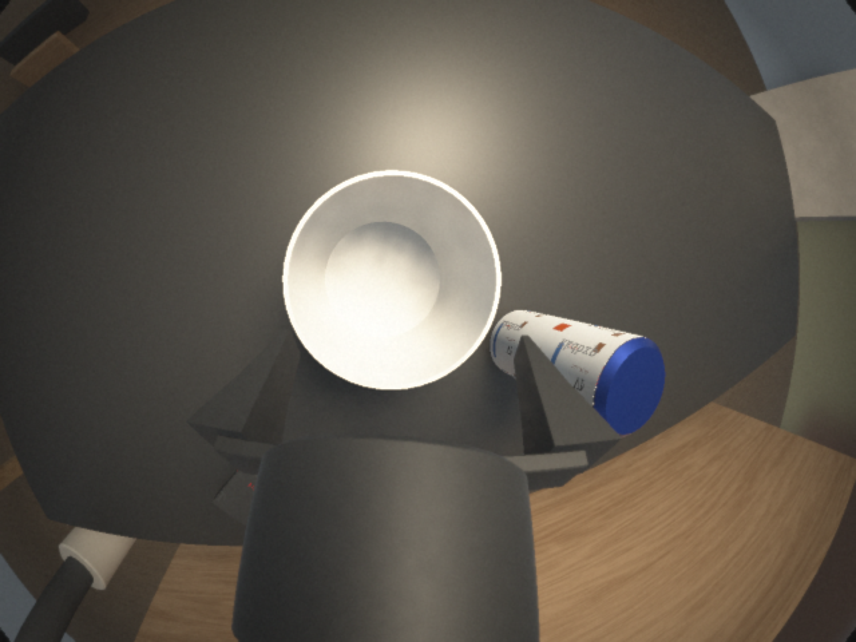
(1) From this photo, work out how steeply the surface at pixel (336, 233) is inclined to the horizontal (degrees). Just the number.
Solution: 75
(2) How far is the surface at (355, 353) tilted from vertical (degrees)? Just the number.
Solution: 8
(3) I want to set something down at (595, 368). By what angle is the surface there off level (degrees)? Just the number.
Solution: 89
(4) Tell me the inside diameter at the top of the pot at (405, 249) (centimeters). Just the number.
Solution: 10.3
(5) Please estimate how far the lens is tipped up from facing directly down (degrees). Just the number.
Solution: 15
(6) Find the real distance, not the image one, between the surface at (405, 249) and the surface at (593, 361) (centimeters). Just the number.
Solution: 14.5
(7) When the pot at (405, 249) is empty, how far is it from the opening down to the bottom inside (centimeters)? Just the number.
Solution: 7.5
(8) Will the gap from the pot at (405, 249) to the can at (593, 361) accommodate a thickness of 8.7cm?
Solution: no
